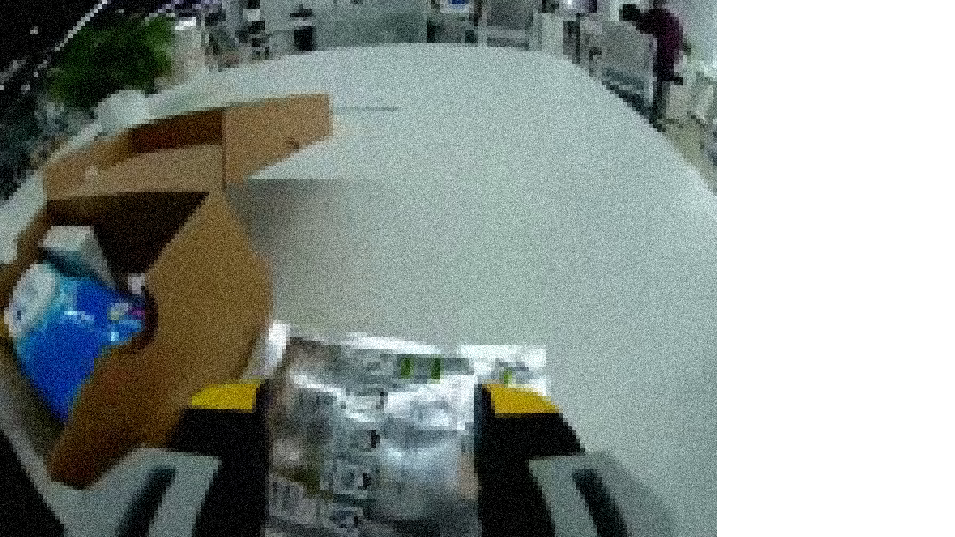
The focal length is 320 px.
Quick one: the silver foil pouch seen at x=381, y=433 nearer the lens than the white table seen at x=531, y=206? Yes
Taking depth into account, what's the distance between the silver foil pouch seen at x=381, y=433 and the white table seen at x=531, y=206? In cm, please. 21.1 cm
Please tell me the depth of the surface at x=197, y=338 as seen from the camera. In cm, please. 13.4 cm
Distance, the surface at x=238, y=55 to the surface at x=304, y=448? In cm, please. 288.4 cm
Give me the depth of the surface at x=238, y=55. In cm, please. 210.2 cm
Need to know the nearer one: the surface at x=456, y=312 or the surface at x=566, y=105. The surface at x=456, y=312
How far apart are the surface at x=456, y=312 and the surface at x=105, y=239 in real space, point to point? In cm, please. 27.7 cm
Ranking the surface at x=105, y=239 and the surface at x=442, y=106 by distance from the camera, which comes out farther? The surface at x=442, y=106
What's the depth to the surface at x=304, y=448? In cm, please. 13.9 cm
